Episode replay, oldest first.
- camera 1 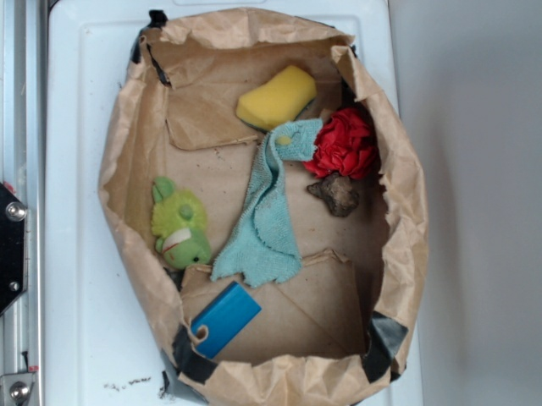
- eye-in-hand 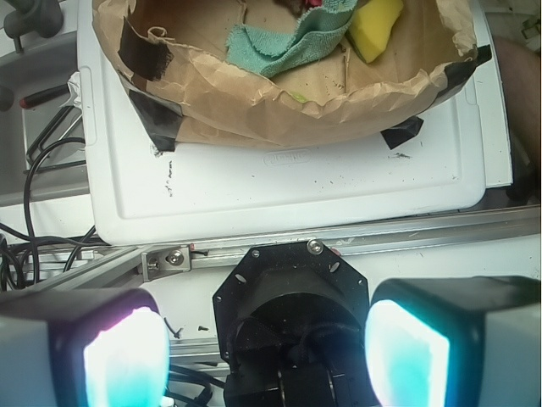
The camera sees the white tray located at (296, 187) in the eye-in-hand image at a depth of 27.4 cm.
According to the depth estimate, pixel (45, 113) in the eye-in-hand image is 30.5 cm from the camera.
